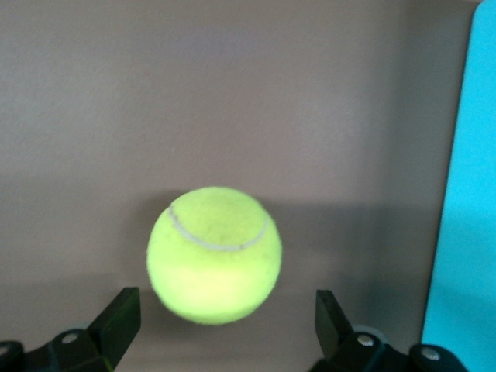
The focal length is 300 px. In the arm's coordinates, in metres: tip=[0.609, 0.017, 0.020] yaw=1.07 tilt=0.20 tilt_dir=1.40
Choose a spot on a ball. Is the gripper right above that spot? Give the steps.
Ball: at (214, 255)
Spot straight below the gripper: (230, 296)
Gap right in the image ≈ -0.010 m
Gap up in the image ≈ 0.030 m
Image right, in the arm's axes = (cos(yaw), sin(yaw)) = (cos(1.07), sin(1.07)) = (0.480, 0.877)
Image up, in the arm's axes = (-sin(yaw), cos(yaw)) = (-0.877, 0.480)
Move = gap right × image right + gap up × image up = -0.010 × (0.480, 0.877) + 0.030 × (-0.877, 0.480) = (-0.031, 0.006) m
Goal = tip + move = (0.609, 0.017) + (-0.031, 0.006) = (0.578, 0.023) m
Length of the move = √((-0.031)² + 0.006²) = 0.032 m
Lined up (within 0.02 m)? 0.032 ≥ 0.02, so no
